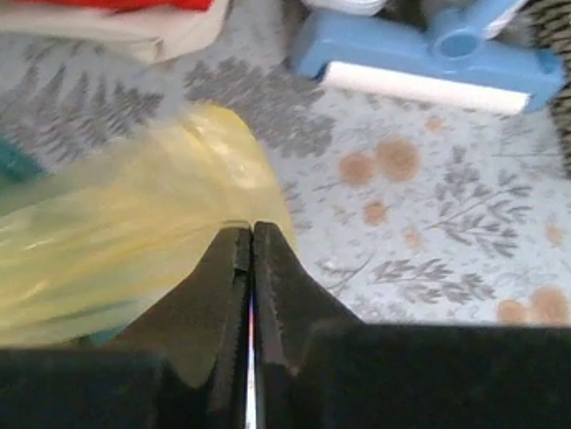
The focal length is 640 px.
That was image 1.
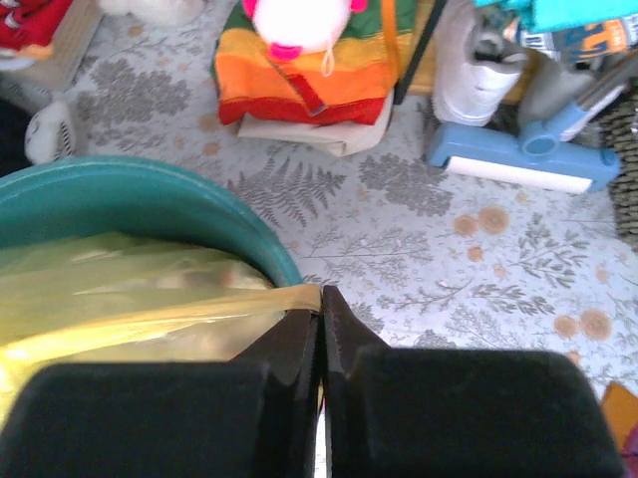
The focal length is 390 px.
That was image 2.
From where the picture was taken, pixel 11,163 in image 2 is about four hundred fifty-four millimetres away.
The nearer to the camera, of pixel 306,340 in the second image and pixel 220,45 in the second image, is pixel 306,340 in the second image.
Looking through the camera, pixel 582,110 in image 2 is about three hundred ninety-six millimetres away.
